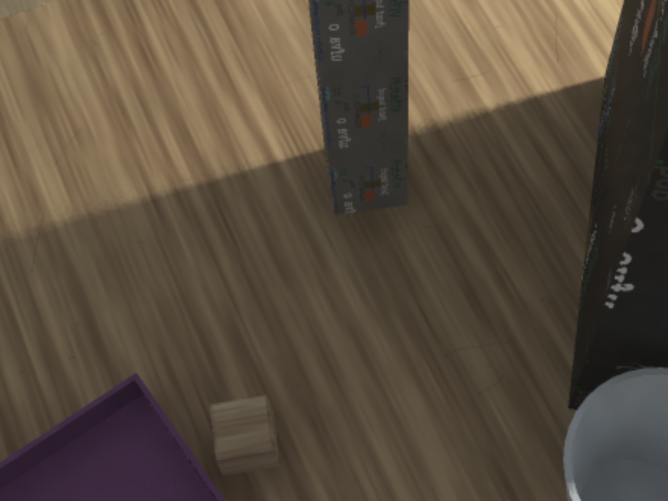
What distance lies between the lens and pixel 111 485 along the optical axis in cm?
55.6

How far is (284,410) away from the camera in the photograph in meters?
0.571

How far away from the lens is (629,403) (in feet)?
1.645

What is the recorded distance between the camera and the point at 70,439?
56.5 centimetres

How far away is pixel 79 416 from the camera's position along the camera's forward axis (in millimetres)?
553

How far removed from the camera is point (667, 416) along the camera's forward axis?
0.509m

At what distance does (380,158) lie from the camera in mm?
573

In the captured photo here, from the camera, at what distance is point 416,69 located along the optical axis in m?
0.657
